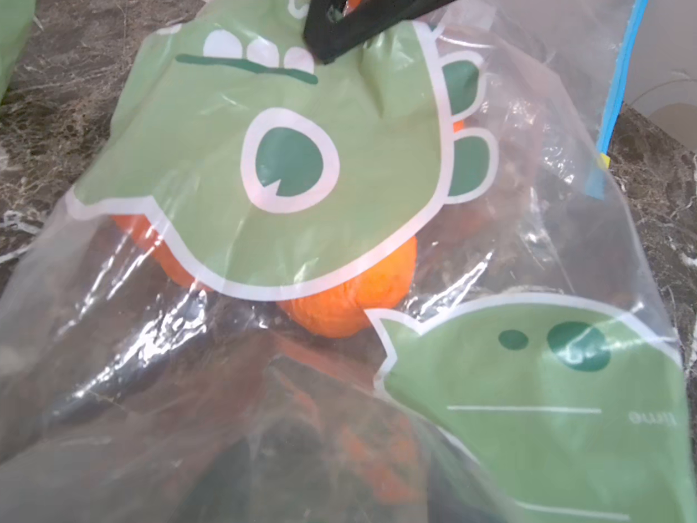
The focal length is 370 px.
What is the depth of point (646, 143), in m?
0.354
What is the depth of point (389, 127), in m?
0.158
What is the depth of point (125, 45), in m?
0.266
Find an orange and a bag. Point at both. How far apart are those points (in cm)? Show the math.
Orange: pixel (328, 313), depth ≈ 14.7 cm
Bag: pixel (395, 258), depth ≈ 14.8 cm
Offset in the image plane ≈ 3.3 cm
Depth offset = 14.8 − 14.7 = 0.1 cm
Total distance = √(offset in the image plane² + depth offset²) = √(3.3² + 0.1²) = 3.3 cm
